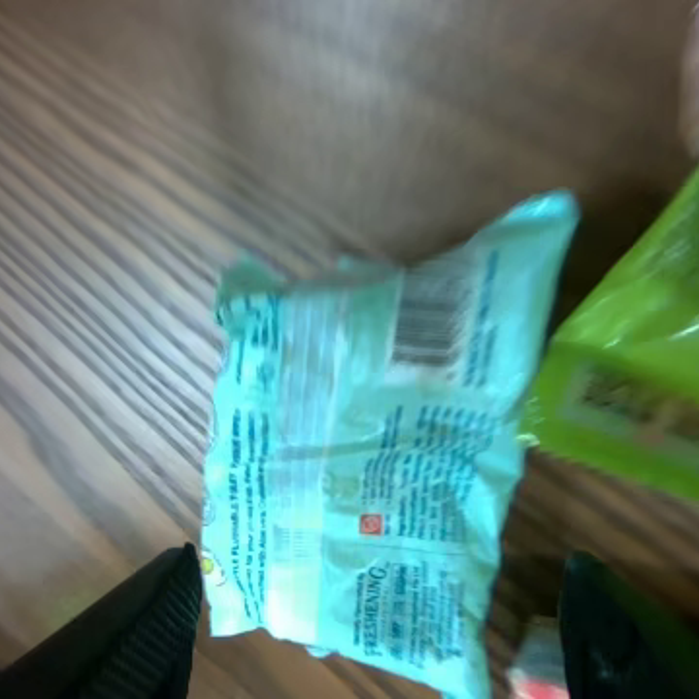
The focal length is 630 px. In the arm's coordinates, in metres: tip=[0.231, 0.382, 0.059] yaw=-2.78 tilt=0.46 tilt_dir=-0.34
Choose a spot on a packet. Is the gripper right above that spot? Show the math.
Packet: at (366, 465)
Going straight down, the gripper lands at: (457, 476)
Gap right in the image ≈ -0.019 m
Gap up in the image ≈ 0.003 m
Image right, in the arm's axes = (cos(yaw), sin(yaw)) = (cos(-2.78), sin(-2.78)) = (-0.935, -0.354)
Image up, in the arm's axes = (-sin(yaw), cos(yaw)) = (0.354, -0.935)
Move = gap right × image right + gap up × image up = -0.019 × (-0.935, -0.354) + 0.003 × (0.354, -0.935) = (0.019, 0.004) m
New position = tip + move = (0.231, 0.382) + (0.019, 0.004) = (0.250, 0.386) m
Length of the move = √(0.019² + 0.004²) = 0.019 m
Lined up (within 0.02 m)? 0.019 < 0.02, so yes
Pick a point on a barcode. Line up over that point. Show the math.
Barcode: at (433, 307)
Going straight down, the gripper lands at: (457, 476)
Gap right in the image ≈ -0.003 m
Gap up in the image ≈ 0.038 m
Image right, in the arm's axes = (cos(yaw), sin(yaw)) = (cos(-2.78), sin(-2.78)) = (-0.935, -0.354)
Image up, in the arm's axes = (-sin(yaw), cos(yaw)) = (0.354, -0.935)
Move = gap right × image right + gap up × image up = -0.003 × (-0.935, -0.354) + 0.038 × (0.354, -0.935) = (0.016, -0.034) m
New position = tip + move = (0.231, 0.382) + (0.016, -0.034) = (0.247, 0.348) m
Length of the move = √(0.016² + (-0.034)²) = 0.038 m
Lined up already (within 0.02 m)? 0.038 ≥ 0.02, so no
